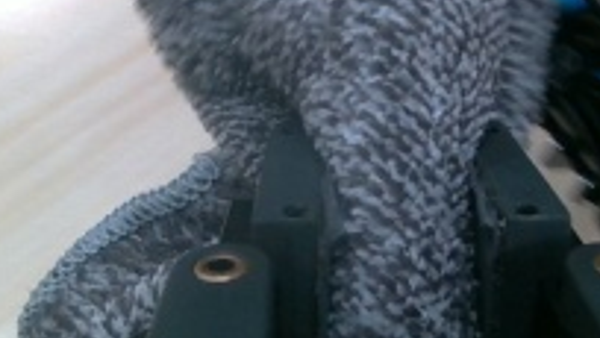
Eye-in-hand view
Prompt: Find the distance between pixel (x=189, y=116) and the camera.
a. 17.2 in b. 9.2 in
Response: b

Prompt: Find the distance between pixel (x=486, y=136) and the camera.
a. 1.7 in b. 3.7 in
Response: b

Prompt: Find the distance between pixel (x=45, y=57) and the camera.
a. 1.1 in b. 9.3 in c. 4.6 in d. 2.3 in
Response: b

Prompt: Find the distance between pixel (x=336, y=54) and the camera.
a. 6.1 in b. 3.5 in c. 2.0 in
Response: b

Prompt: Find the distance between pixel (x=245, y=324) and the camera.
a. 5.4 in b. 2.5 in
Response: b

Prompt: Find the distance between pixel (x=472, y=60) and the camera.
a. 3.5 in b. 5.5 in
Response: a

